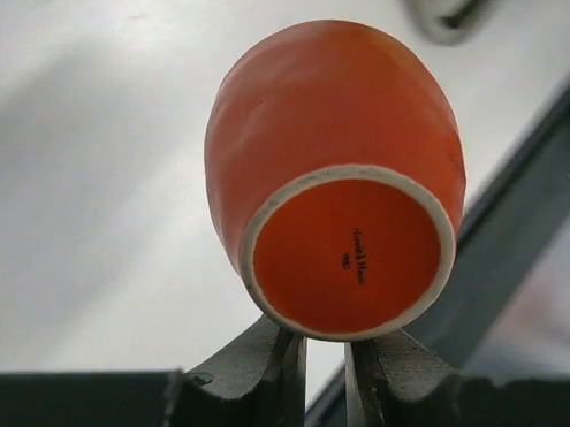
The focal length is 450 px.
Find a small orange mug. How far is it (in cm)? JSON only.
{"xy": [334, 160], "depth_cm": 7.2}
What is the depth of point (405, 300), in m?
0.086
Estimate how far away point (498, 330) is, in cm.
52.3
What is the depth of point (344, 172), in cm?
7.2
